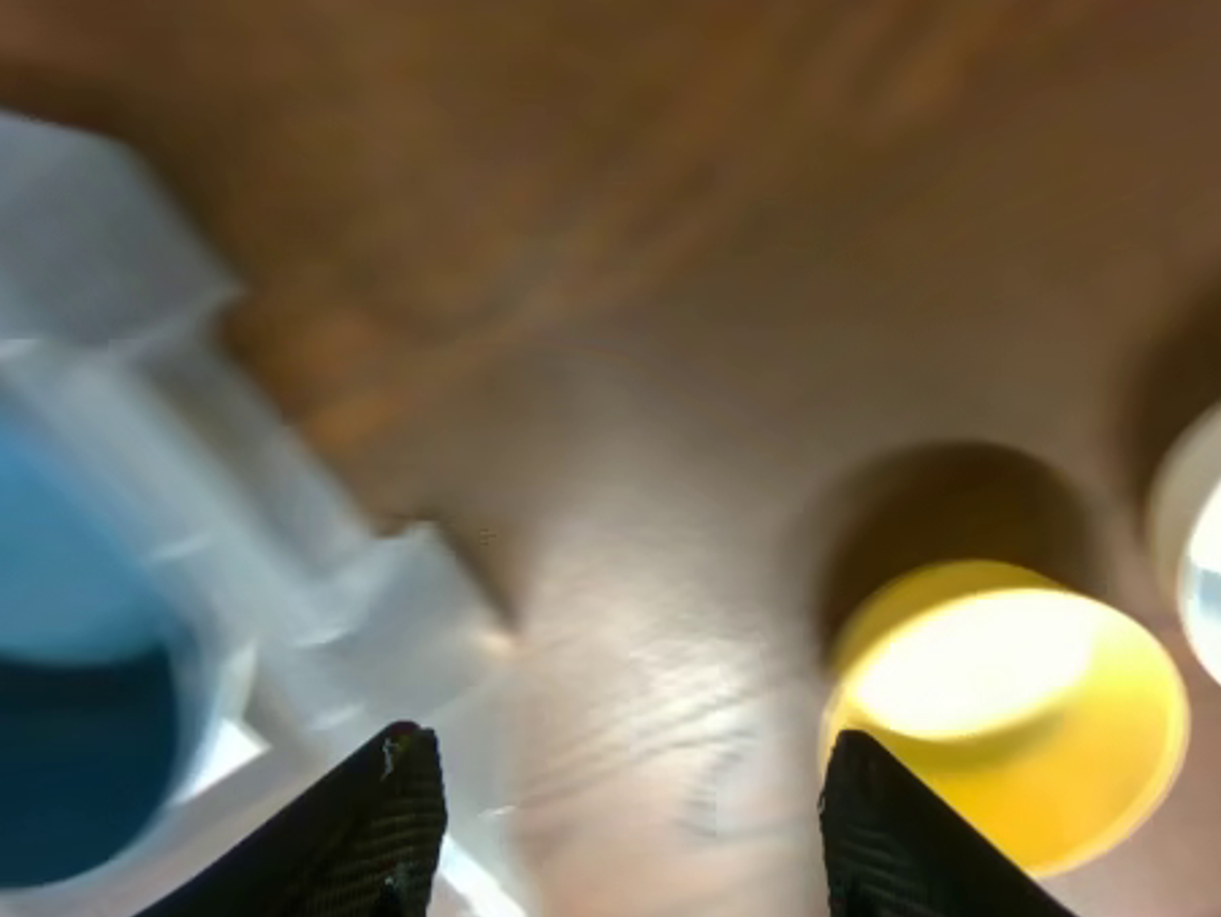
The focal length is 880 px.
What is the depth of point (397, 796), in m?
0.083
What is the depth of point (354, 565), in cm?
32.9
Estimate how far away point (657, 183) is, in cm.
28.2
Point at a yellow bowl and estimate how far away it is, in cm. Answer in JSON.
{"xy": [1013, 685], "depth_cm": 34.0}
